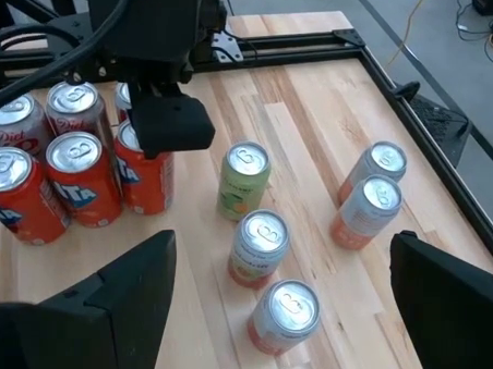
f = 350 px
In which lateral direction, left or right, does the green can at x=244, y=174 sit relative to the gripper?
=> left
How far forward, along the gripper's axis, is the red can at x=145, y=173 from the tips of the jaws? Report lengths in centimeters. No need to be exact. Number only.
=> 28
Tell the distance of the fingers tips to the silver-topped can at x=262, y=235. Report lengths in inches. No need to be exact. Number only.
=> 12
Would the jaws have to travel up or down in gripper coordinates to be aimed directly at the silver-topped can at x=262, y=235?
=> down
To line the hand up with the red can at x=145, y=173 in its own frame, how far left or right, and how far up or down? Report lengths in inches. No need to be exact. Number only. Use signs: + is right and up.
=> -5, -3
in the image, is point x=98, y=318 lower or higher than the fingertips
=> lower
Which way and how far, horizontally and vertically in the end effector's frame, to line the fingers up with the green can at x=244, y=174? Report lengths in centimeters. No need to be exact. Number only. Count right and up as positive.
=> -2, -9
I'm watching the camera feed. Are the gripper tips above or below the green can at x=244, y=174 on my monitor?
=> below
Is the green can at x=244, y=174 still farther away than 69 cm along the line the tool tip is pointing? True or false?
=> false
